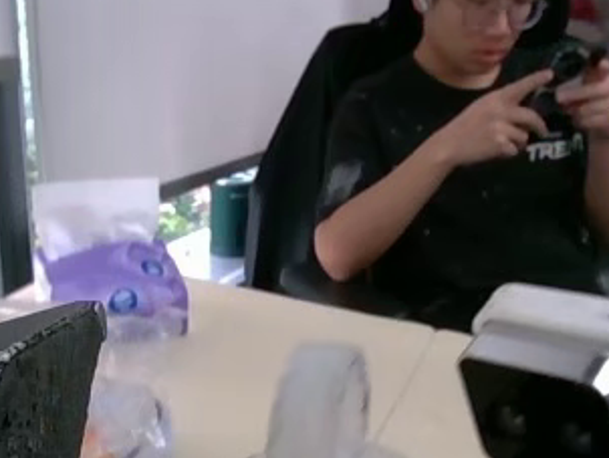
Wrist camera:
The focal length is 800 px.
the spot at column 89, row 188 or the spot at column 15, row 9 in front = the spot at column 89, row 188
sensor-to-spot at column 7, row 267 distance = 1.07 m
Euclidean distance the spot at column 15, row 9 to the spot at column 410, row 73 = 0.51 m
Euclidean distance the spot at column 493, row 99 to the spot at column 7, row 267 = 0.67 m
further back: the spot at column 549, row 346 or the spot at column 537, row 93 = the spot at column 537, row 93
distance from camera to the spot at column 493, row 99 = 0.95 m
